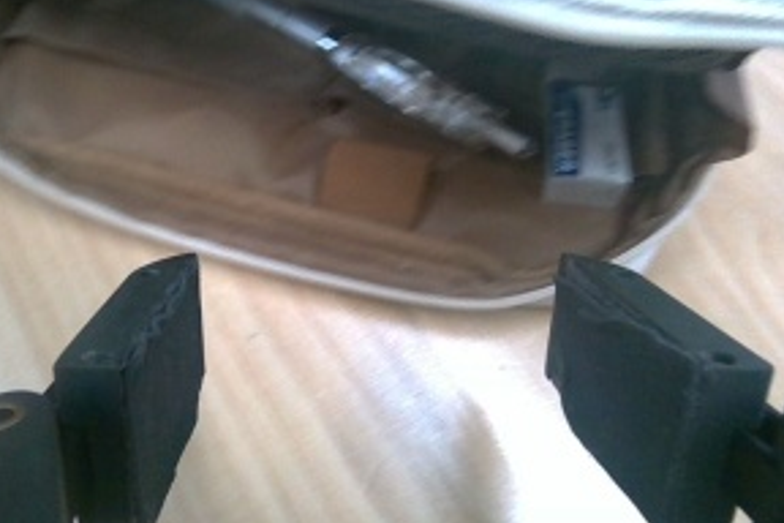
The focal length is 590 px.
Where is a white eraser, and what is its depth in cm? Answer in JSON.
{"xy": [581, 140], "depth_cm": 15.2}
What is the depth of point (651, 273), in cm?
15.3
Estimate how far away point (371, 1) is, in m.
0.129
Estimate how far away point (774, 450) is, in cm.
6.4
